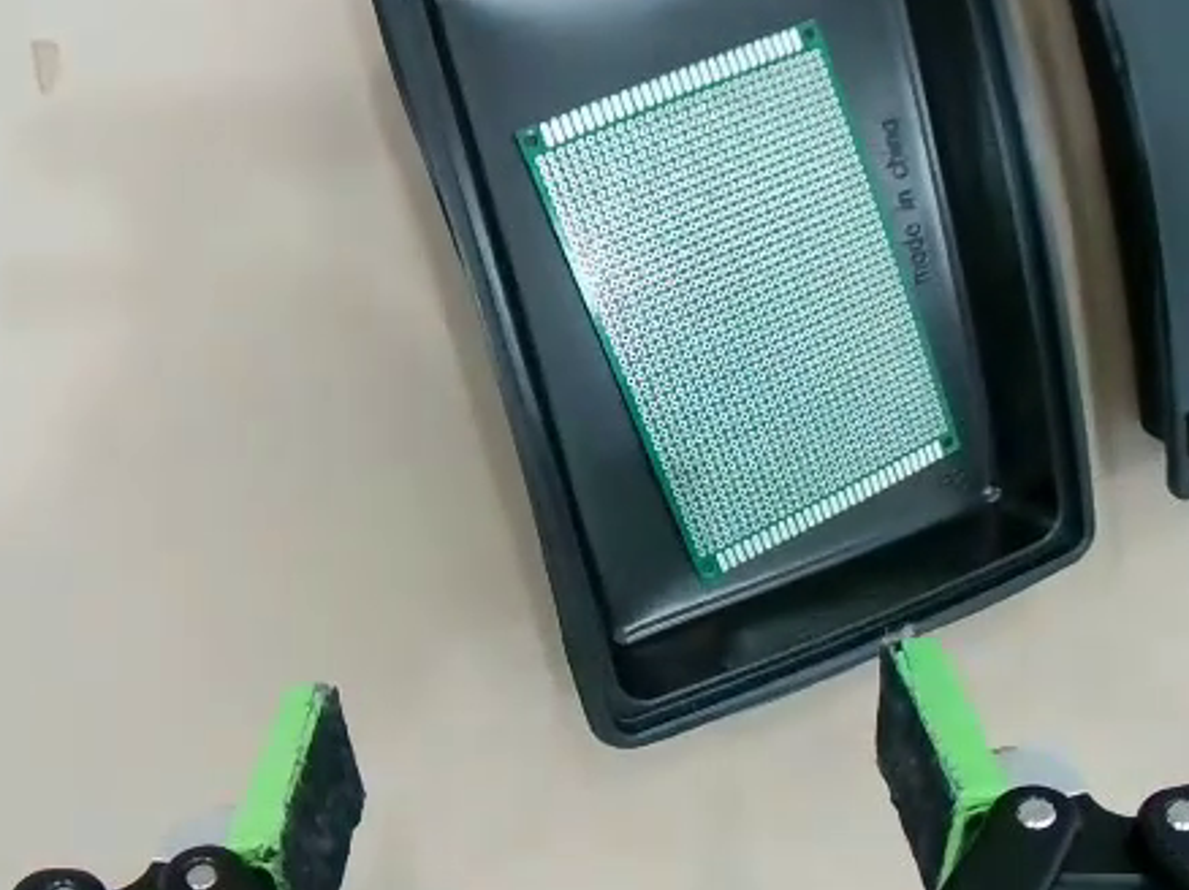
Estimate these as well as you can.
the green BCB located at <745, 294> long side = 11.8 centimetres
